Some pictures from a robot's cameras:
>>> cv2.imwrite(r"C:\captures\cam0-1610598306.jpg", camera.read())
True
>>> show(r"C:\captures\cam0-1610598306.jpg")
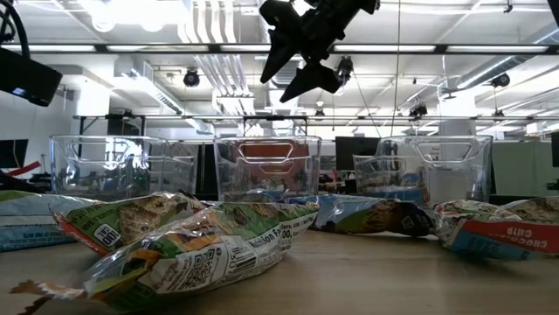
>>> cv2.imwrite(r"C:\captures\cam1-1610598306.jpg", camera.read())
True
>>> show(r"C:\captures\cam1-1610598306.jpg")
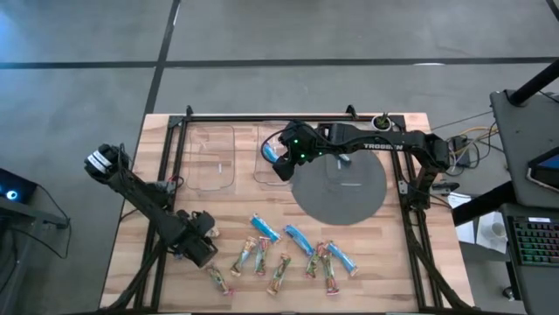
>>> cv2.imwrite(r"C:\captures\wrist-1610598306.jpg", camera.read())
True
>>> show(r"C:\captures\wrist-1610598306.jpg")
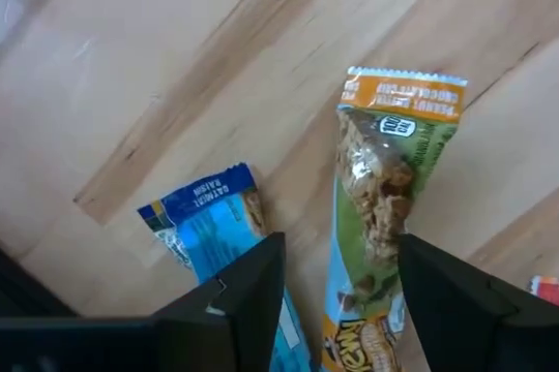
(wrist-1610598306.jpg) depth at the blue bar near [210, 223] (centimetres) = 12.0
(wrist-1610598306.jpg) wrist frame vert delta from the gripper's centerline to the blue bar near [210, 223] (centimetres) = up 0.3
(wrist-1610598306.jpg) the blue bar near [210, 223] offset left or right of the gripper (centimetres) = left 4.6
